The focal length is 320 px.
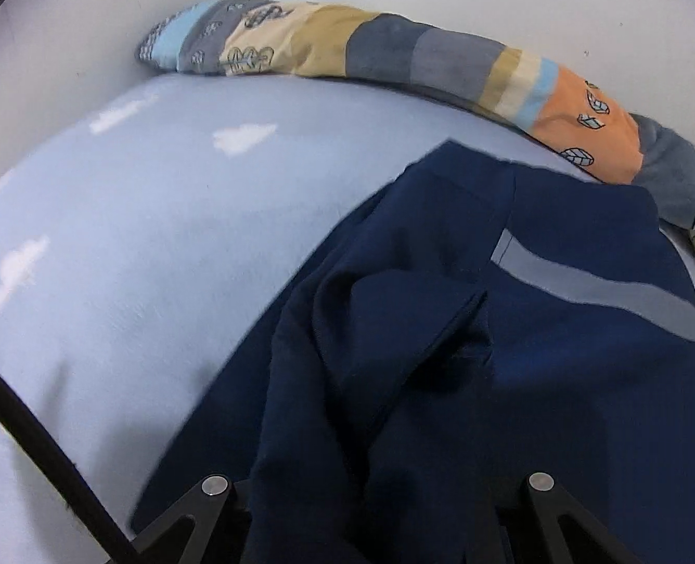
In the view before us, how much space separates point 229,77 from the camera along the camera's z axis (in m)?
0.512

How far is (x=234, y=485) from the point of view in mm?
69

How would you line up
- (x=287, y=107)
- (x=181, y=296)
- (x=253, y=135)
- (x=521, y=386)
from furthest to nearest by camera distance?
(x=287, y=107), (x=253, y=135), (x=181, y=296), (x=521, y=386)

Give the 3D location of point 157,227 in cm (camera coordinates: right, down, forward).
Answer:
(-14.7, -4.5, 21.4)

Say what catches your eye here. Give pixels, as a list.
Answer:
- dark navy fabric garment (557, 368)
- black cable (37, 436)
- grey band (609, 285)

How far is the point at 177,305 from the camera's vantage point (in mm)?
169

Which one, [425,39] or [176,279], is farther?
[425,39]

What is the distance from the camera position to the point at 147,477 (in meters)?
0.106

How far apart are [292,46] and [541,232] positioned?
51.3 centimetres

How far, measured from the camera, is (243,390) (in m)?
0.127

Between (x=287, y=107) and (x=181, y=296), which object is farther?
(x=287, y=107)

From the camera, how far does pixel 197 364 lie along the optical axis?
0.147m

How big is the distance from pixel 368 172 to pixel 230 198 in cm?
11.9

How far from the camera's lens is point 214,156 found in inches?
11.26

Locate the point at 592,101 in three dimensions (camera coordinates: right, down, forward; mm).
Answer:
(358, -288, 316)

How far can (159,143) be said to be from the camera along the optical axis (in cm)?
31.7

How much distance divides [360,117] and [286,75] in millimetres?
261

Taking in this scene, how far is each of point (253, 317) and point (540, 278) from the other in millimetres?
176
